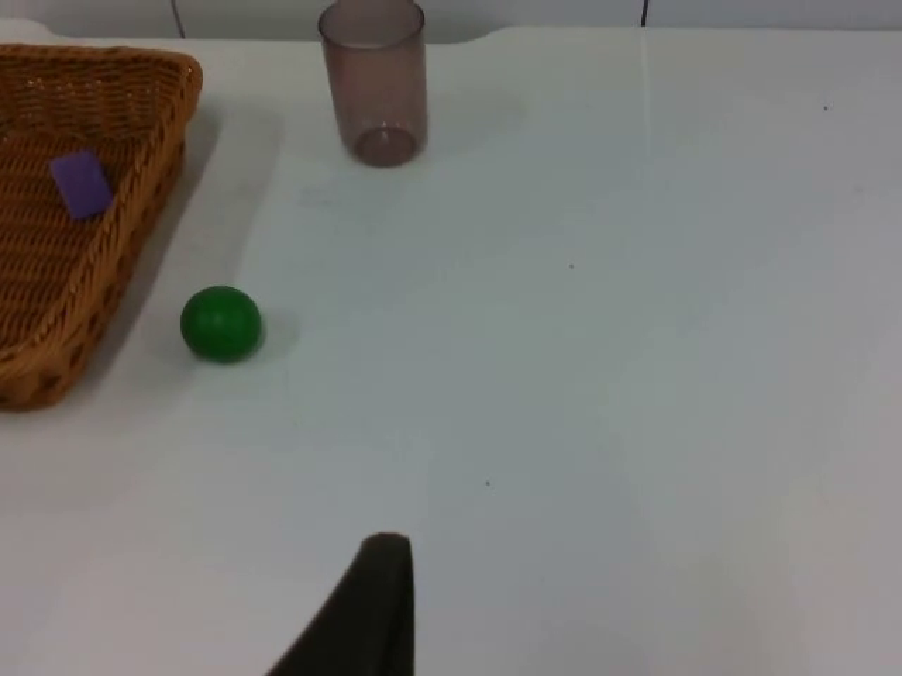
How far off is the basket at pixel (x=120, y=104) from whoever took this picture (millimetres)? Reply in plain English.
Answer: Measured from the camera, the basket at pixel (x=120, y=104) is 625 millimetres away.
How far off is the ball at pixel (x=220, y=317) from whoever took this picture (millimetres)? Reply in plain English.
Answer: Measured from the camera, the ball at pixel (x=220, y=317) is 483 millimetres away.
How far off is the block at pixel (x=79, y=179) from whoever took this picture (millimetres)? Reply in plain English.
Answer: Measured from the camera, the block at pixel (x=79, y=179) is 564 millimetres away.
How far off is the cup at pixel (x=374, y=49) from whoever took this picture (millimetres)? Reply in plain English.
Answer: Measured from the camera, the cup at pixel (x=374, y=49) is 538 millimetres away.
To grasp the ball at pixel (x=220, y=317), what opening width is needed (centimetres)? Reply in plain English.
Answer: The width of the ball at pixel (x=220, y=317) is 4.5 centimetres.
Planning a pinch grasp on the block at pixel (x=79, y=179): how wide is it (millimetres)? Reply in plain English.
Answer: Width-wise, the block at pixel (x=79, y=179) comes in at 29 millimetres.
